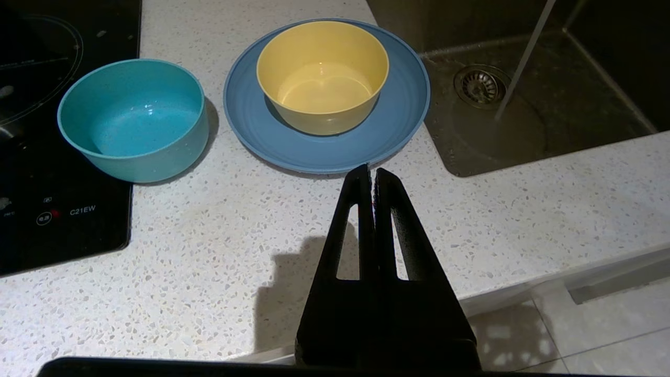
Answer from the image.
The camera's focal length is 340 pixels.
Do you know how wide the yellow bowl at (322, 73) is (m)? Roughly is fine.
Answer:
about 0.12 meters
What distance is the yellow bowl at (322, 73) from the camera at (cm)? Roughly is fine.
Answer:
about 38 centimeters
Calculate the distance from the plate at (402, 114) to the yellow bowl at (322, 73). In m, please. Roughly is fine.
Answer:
about 0.11 meters
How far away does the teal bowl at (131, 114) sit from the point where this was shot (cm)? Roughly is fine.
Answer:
about 35 centimeters
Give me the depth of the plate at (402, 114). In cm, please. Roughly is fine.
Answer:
about 34 centimeters
